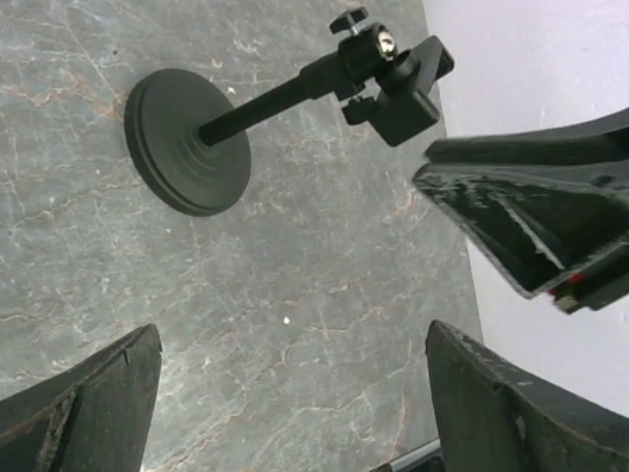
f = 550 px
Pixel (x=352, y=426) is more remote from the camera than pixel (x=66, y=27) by 15 cm.
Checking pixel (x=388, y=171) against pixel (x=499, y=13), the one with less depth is pixel (x=388, y=171).
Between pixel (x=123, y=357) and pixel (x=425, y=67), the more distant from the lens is pixel (x=425, y=67).
